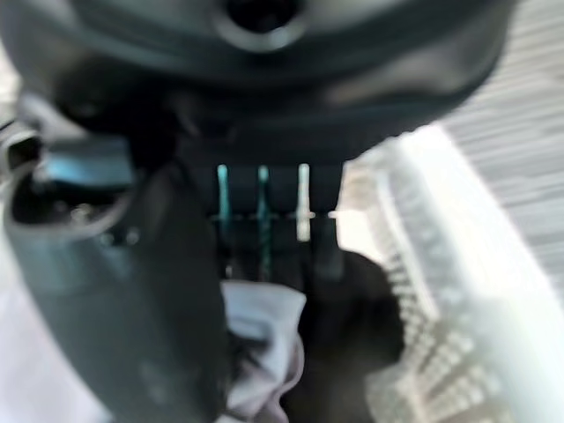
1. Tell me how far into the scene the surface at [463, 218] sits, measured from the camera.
4.4 in.
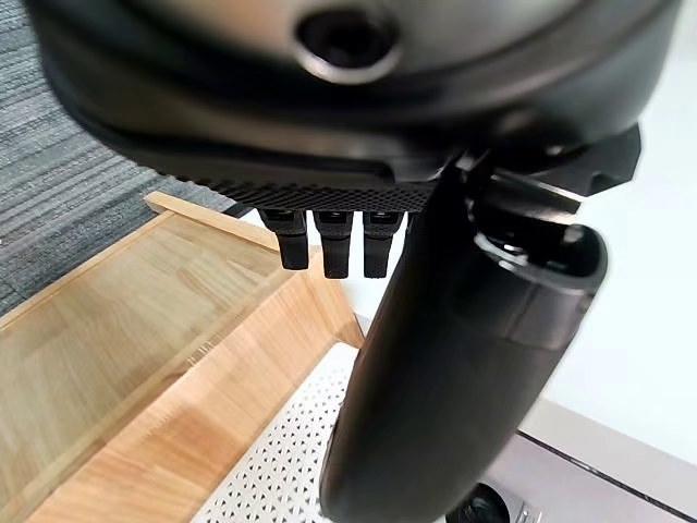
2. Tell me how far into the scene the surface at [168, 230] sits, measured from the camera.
17.2 in.
